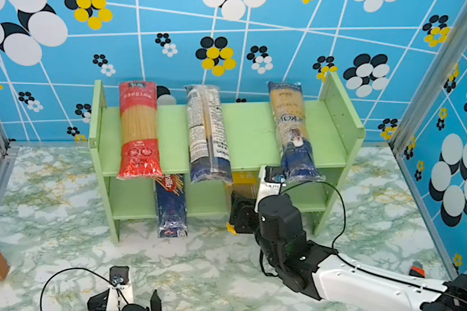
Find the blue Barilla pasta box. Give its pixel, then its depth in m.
(171, 207), 0.880 m
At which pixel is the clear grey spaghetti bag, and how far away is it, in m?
(209, 154), 0.785 m
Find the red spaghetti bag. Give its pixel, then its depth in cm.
(139, 151), 77.7 cm
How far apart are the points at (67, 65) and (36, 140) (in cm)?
30.0
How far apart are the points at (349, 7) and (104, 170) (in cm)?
66.9
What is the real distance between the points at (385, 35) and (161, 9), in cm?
54.4
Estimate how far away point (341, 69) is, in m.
1.08
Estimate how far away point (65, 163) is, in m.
1.18
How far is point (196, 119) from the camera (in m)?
0.85
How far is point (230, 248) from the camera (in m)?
1.01
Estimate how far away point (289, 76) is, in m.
1.09
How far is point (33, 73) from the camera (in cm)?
108.1
